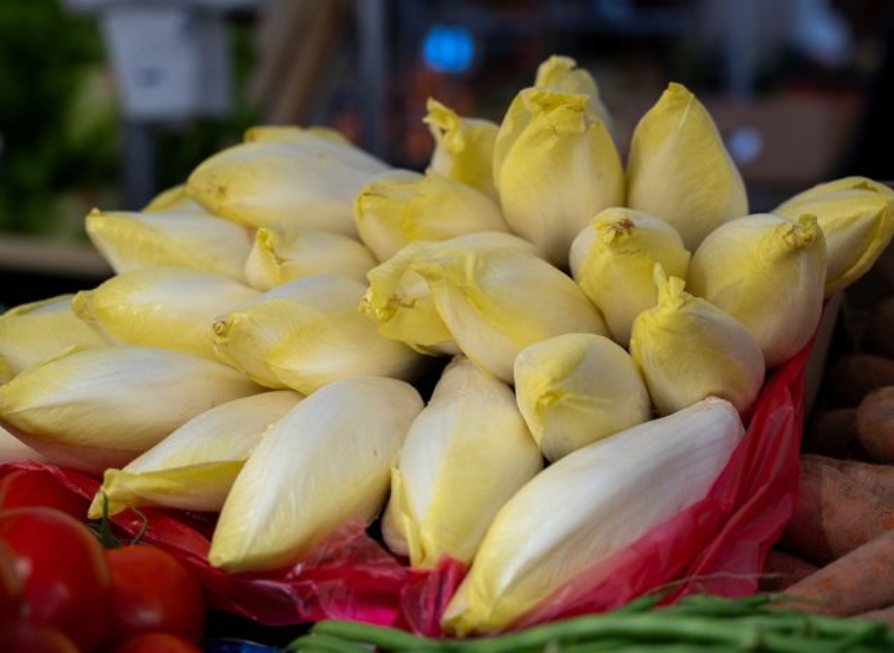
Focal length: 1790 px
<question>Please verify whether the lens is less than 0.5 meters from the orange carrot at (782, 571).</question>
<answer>No</answer>
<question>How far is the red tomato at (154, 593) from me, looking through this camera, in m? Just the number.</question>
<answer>0.784</answer>
